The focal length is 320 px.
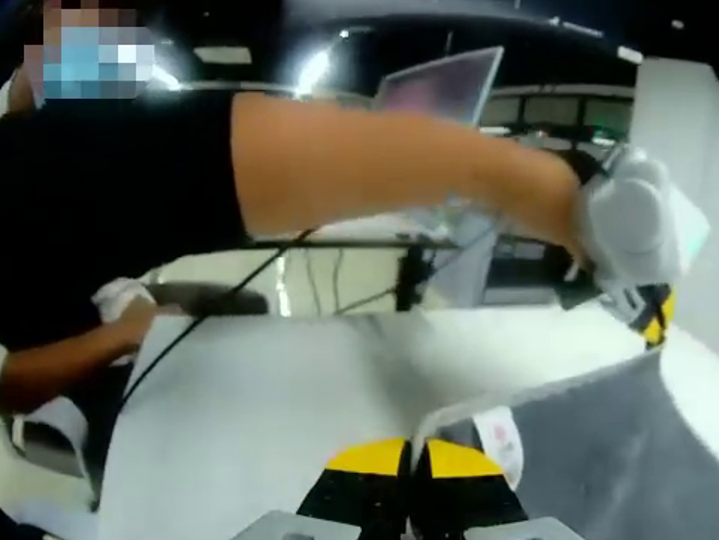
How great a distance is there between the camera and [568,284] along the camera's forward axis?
0.633 feet

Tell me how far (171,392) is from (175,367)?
0.037m

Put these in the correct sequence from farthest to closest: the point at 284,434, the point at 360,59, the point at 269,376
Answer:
the point at 360,59 → the point at 269,376 → the point at 284,434

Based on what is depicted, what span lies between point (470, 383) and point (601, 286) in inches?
7.48

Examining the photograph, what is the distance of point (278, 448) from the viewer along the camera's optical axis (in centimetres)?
21.2

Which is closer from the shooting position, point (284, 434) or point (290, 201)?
point (290, 201)

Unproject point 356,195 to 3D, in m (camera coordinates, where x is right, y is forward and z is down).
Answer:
(-0.002, 0.193, -0.046)

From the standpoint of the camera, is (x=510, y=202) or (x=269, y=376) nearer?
(x=510, y=202)

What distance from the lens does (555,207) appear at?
0.169 metres

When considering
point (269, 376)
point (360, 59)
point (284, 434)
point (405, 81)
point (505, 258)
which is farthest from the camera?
point (360, 59)

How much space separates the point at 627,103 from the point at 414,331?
3.700 m

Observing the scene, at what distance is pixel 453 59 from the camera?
0.364 meters

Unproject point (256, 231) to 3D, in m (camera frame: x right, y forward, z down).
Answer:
(-0.066, 0.195, -0.025)

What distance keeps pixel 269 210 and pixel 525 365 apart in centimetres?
35.3

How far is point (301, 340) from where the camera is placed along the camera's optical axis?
1.162ft

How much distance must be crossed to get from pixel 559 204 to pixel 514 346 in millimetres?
291

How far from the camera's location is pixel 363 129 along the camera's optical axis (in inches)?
7.02

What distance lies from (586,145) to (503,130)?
4.593 feet

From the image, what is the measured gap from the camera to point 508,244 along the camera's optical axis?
1994 mm

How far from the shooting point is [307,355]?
1.079 ft

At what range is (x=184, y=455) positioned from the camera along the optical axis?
0.184m

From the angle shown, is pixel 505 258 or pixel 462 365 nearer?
pixel 462 365

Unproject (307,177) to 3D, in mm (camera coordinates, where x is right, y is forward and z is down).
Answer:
(-31, 176, -53)
